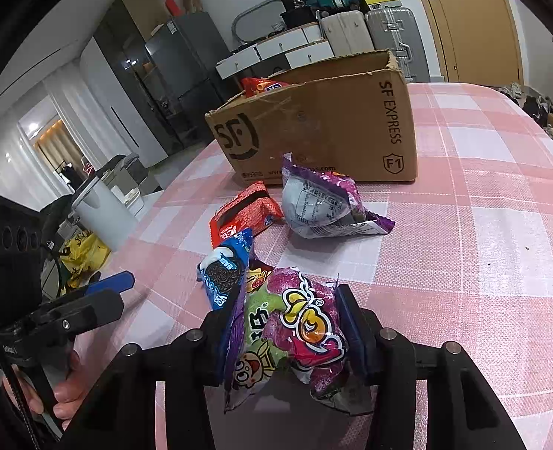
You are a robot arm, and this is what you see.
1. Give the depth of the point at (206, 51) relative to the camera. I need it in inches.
Its depth is about 64.3 inches.
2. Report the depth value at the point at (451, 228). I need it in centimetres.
Approximately 13.0 centimetres.
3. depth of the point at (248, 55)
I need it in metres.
Close to 1.469 metres.
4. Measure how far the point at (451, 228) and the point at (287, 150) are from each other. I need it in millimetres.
Just about 158 millimetres.
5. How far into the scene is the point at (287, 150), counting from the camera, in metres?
It's about 0.210 metres away.
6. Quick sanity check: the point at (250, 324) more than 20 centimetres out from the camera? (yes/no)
no
